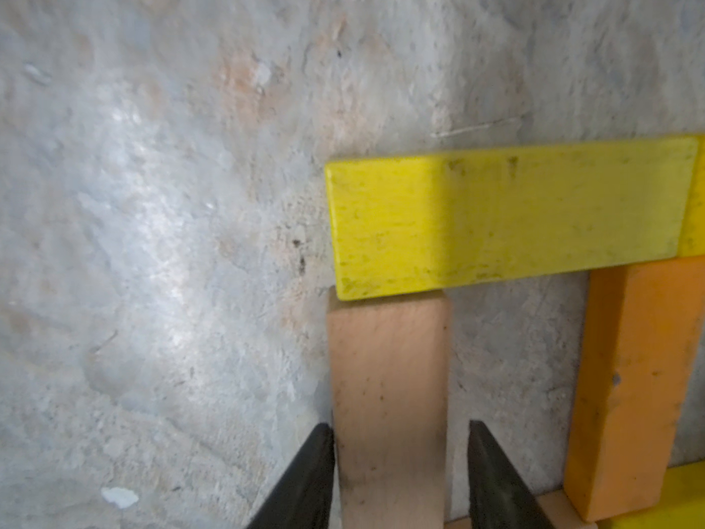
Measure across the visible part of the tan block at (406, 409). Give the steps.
Actual size ≈ 2.8 cm
Opposite edges: (333, 408), (447, 411)
Size in pixels = √((447 - 333)² + (411 - 408)²) = 114 px
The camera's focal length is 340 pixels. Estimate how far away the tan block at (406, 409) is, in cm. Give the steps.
Depth = focal length × actual size / size in pixels = 340 × 2.8 / 114 = 8.4 cm
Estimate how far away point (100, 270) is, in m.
0.08
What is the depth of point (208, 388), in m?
0.10
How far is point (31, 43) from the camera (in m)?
0.07
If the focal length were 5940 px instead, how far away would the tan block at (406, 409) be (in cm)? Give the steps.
Depth = focal length × actual size / size in pixels = 5940 × 2.8 / 114 = 145.9 cm
